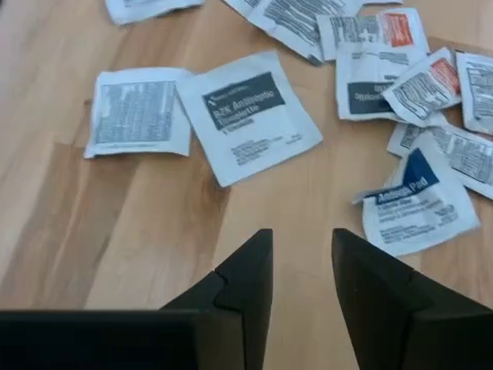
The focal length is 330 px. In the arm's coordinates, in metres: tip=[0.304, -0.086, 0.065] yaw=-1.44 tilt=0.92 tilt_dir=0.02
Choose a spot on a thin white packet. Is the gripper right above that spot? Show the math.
Thin white packet: pixel (490, 97)
Where the gripper would land: (289, 274)
Error right in the picture ≈ 0.106 m
Error up in the picture ≈ 0.090 m
Picture right, in the arm's axes = (cos(yaw), sin(yaw)) = (cos(-1.44), sin(-1.44)) = (0.130, -0.991)
Picture up, in the arm's axes = (-sin(yaw), cos(yaw)) = (0.991, 0.130)
Move = error right × picture right + error up × picture up = 0.106 × (0.130, -0.991) + 0.090 × (0.991, 0.130) = (0.103, -0.093) m
Target = tip + move = (0.304, -0.086) + (0.103, -0.093) = (0.407, -0.179) m
Length of the move = √(0.103² + (-0.093)²) = 0.139 m
Lined up (within 0.02 m)? 0.139 ≥ 0.02, so no
